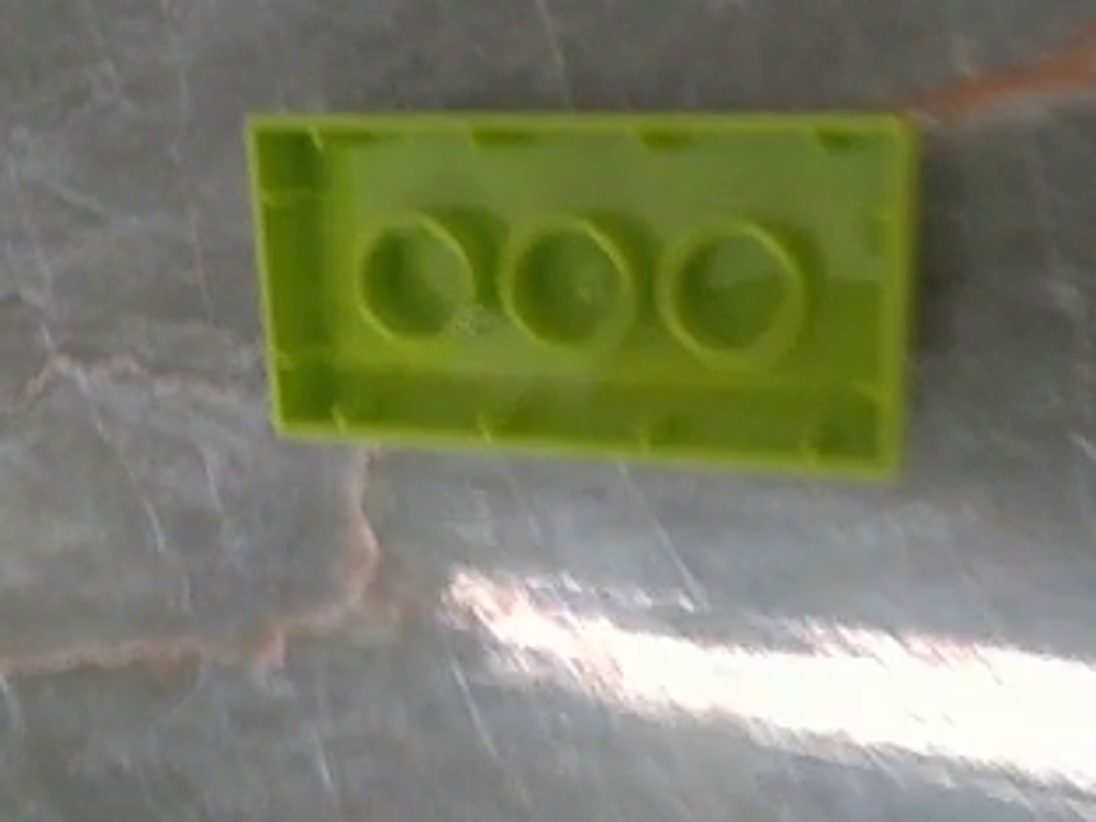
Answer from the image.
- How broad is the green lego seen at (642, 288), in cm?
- About 3.1 centimeters, judging by the image.
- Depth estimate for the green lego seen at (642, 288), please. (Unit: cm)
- Close to 12.9 centimeters.
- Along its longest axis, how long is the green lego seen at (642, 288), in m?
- Roughly 0.064 meters at its longest.
